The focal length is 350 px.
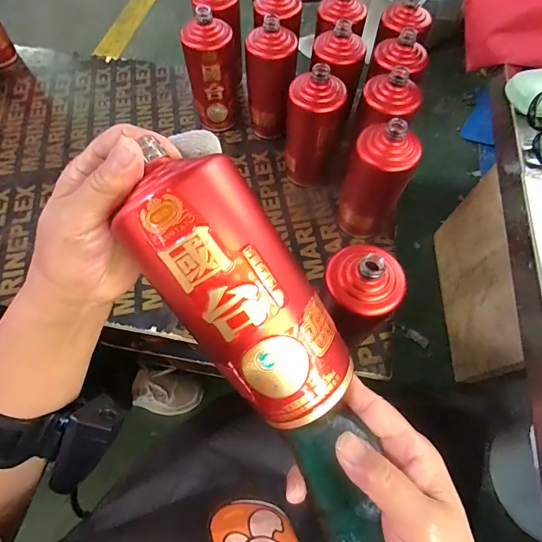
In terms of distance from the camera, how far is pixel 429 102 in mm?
1435

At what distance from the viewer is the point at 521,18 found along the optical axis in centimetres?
47.1

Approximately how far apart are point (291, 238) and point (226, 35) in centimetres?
33.6

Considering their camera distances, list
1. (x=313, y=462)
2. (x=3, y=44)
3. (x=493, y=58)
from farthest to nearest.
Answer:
(x=3, y=44)
(x=493, y=58)
(x=313, y=462)

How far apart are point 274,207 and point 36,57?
648 mm

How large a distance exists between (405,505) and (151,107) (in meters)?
0.77

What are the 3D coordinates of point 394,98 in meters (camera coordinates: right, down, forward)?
(0.172, -0.241, 0.482)

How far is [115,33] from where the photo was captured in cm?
160.1

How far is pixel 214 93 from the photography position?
0.60 meters

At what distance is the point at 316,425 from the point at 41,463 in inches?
8.05

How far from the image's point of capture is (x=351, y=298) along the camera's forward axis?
353 millimetres

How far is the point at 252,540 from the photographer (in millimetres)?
219

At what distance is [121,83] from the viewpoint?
0.73m

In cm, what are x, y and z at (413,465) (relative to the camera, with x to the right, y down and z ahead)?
(8.3, 11.3, 20.1)

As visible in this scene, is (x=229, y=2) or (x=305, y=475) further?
(x=229, y=2)

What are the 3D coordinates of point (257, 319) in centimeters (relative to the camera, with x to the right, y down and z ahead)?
(-0.7, 2.7, 19.5)

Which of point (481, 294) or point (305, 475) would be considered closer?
point (305, 475)

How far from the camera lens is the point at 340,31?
518 mm

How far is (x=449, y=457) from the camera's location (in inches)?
21.99

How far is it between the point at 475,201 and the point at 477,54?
484mm

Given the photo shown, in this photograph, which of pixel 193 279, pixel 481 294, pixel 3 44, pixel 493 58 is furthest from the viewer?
pixel 481 294

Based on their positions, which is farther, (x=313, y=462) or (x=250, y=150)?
(x=250, y=150)

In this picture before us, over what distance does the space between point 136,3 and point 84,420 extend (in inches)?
82.58
